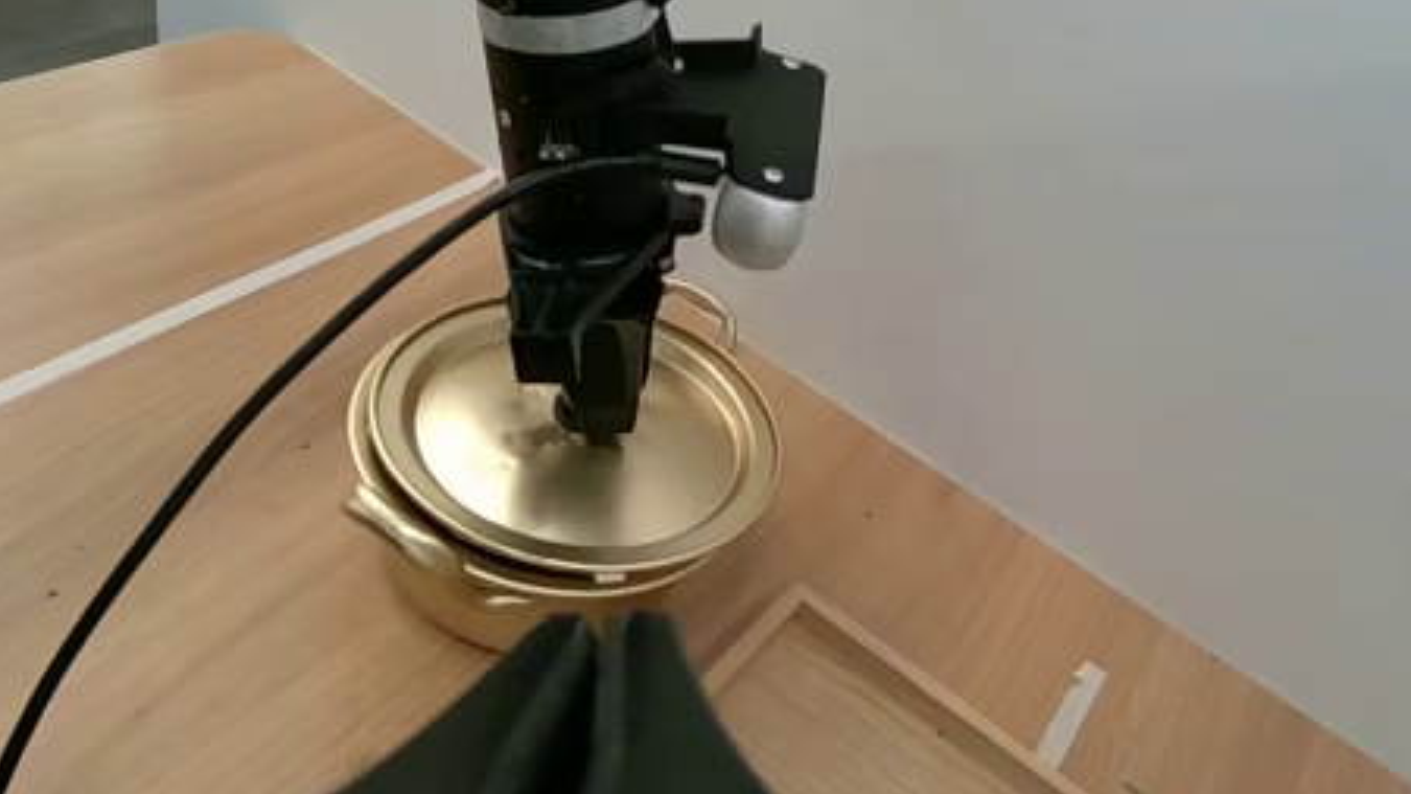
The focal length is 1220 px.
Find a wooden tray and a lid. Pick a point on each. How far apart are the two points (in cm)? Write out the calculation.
Wooden tray: pixel (901, 776), depth ≈ 49.3 cm
Lid: pixel (475, 447), depth ≈ 48.7 cm
Gap across the image ≈ 21.8 cm
Depth gap = 49.3 - 48.7 = 0.6 cm
Straight-line distance = sqrt(gap across the image^2 + depth gap^2) = sqrt(21.8^2 + 0.6^2) = 21.8 cm
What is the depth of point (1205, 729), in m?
0.57
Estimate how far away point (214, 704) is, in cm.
44.6
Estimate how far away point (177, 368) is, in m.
0.57
